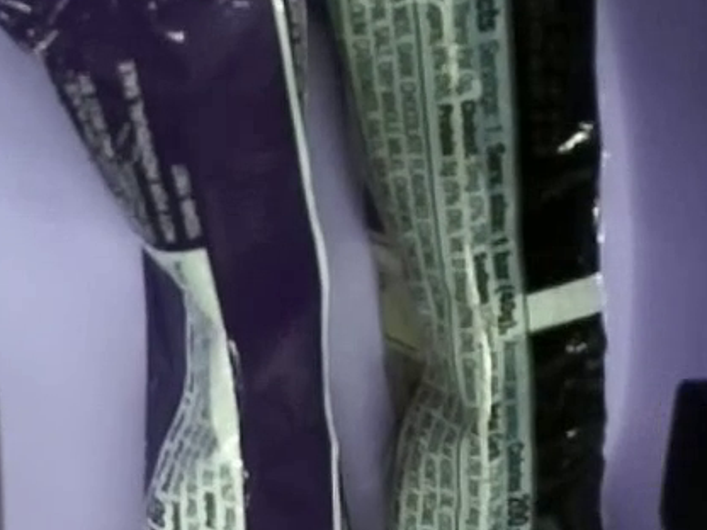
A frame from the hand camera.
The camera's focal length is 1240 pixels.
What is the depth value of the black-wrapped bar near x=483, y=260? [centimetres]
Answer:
Close to 19 centimetres.
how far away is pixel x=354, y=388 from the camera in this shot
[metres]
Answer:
That's 0.23 metres.
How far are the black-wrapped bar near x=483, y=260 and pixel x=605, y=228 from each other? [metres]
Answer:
About 0.04 metres apart.
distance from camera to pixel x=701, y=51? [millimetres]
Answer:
It's roughly 204 millimetres from the lens.
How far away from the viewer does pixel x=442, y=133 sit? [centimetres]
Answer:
It's 19 centimetres away.
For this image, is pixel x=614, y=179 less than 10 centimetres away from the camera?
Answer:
No
